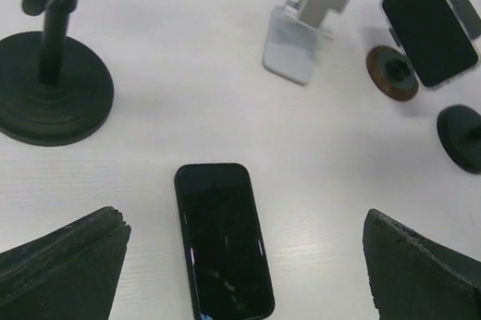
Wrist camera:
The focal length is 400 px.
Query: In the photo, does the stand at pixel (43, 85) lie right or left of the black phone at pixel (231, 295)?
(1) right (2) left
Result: (2) left
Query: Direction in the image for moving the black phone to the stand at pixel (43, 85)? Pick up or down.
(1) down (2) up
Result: (2) up
